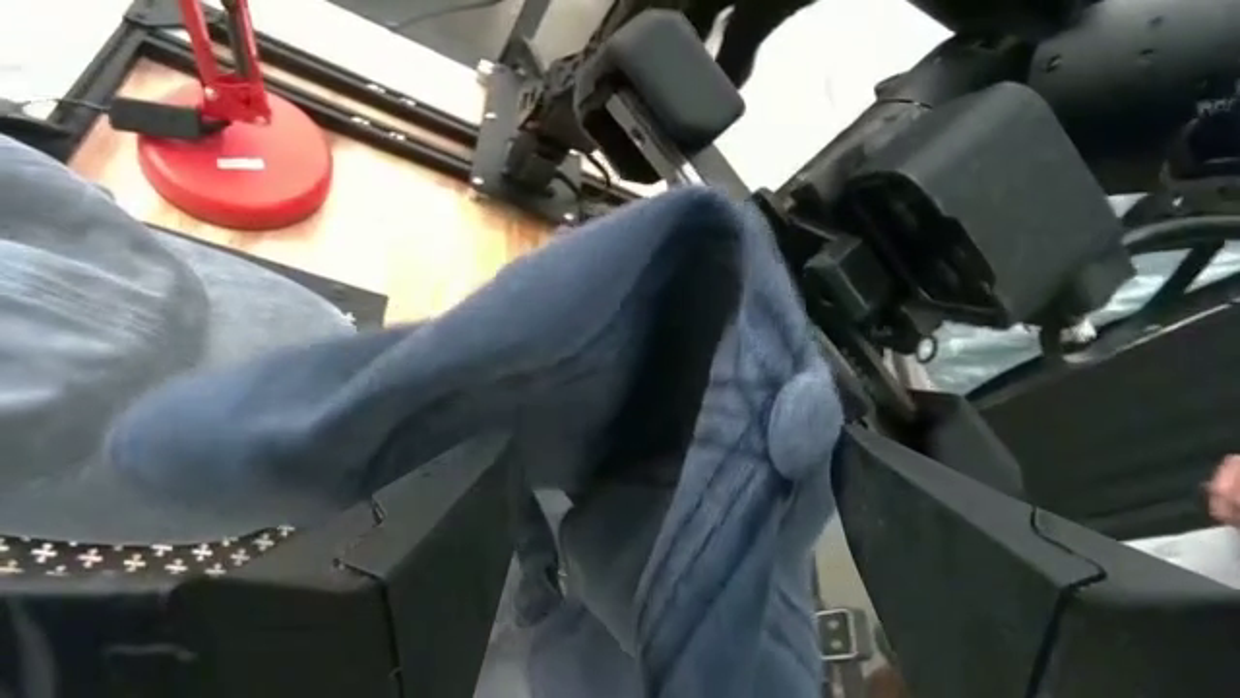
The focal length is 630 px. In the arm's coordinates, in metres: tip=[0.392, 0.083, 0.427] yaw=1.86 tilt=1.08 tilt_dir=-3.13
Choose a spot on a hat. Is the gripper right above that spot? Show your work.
Hat: at (136, 309)
Going straight down, the gripper lands at: (682, 463)
Offset right in the image ≈ -0.149 m
Offset up in the image ≈ 0.127 m
Image right, in the arm's axes = (cos(yaw), sin(yaw)) = (cos(1.86), sin(1.86)) = (-0.285, 0.958)
Image up, in the arm's axes = (-sin(yaw), cos(yaw)) = (-0.958, -0.285)
Move = offset right × image right + offset up × image up = -0.149 × (-0.285, 0.958) + 0.127 × (-0.958, -0.285) = (-0.079, -0.179) m
Goal = tip + move = (0.392, 0.083) + (-0.079, -0.179) = (0.313, -0.096) m
Distance to move = √((-0.079)² + (-0.179)²) = 0.196 m
Lined up (within 0.02 m)? 0.196 ≥ 0.02, so no
